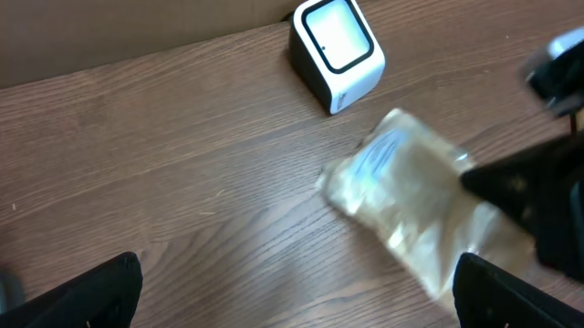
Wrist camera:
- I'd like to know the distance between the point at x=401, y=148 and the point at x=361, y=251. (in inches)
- Approximately 5.5 in.
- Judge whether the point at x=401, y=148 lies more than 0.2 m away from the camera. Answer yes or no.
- Yes
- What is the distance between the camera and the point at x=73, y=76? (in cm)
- It's 38.8 cm away.
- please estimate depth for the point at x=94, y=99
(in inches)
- Approximately 15.1 in.
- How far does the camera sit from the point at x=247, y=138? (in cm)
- It's 38.8 cm away.
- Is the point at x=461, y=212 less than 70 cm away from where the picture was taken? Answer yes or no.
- Yes
